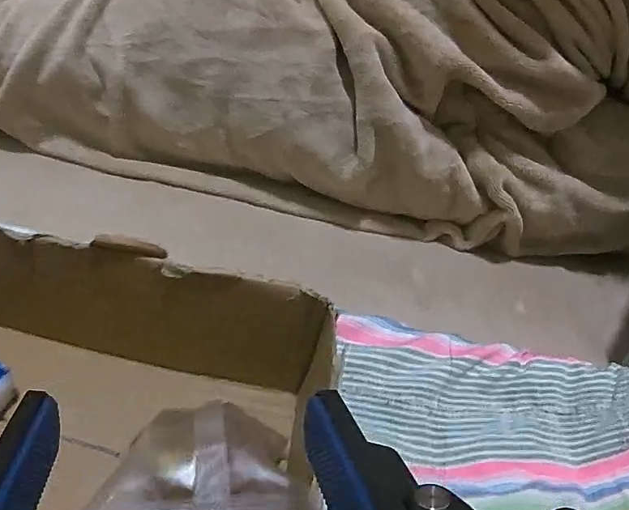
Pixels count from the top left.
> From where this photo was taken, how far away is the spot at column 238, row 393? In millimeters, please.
It's 238 millimeters away.
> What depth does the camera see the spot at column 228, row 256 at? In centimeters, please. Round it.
About 36 centimeters from the camera.
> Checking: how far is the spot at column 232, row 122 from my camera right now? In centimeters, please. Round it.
The depth is 38 centimeters.
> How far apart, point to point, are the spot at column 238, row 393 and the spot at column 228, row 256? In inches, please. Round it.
I get 6 inches.
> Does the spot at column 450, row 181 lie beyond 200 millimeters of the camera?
Yes.
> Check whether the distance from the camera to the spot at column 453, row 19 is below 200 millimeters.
No.
